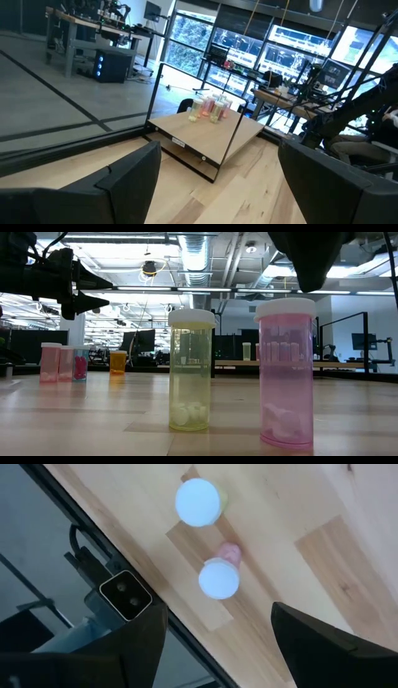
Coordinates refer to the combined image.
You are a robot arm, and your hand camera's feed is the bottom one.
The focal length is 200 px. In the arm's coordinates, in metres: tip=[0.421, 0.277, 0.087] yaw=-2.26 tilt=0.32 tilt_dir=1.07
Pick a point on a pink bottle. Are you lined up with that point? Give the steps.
Pink bottle: pixel (219, 579)
Spot straight below the gripper: (227, 592)
Error right in the image ≈ -0.005 m
Error up in the image ≈ 0.009 m
Image right, in the arm's axes = (cos(yaw), sin(yaw)) = (cos(-2.26), sin(-2.26)) = (-0.636, -0.772)
Image up, in the arm's axes = (-sin(yaw), cos(yaw)) = (0.772, -0.636)
Move = error right * image right + error up * image up = -0.005 * (-0.636, -0.772) + 0.009 * (0.772, -0.636) = (0.010, -0.002) m
Target = tip + move = (0.421, 0.277) + (0.010, -0.002) = (0.431, 0.275) m
Distance to move = sqrt(0.010^2 + (-0.002)^2) = 0.010 m
Lined up (within 0.02 m)? 0.010 < 0.02, so yes
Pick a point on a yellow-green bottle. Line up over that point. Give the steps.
Yellow-green bottle: pixel (198, 502)
Spot straight below the gripper: (227, 592)
Error right in the image ≈ -0.019 m
Error up in the image ≈ 0.053 m
Image right, in the arm's axes = (cos(yaw), sin(yaw)) = (cos(-2.26), sin(-2.26)) = (-0.636, -0.772)
Image up, in the arm's axes = (-sin(yaw), cos(yaw)) = (0.772, -0.636)
Move = error right * image right + error up * image up = -0.019 * (-0.636, -0.772) + 0.053 * (0.772, -0.636) = (0.053, -0.019) m
Target = tip + move = (0.421, 0.277) + (0.053, -0.019) = (0.474, 0.258) m
Distance to move = sqrt(0.053^2 + (-0.019)^2) = 0.056 m
Lined up to begin with (within 0.02 m)? 0.056 >= 0.02, so no
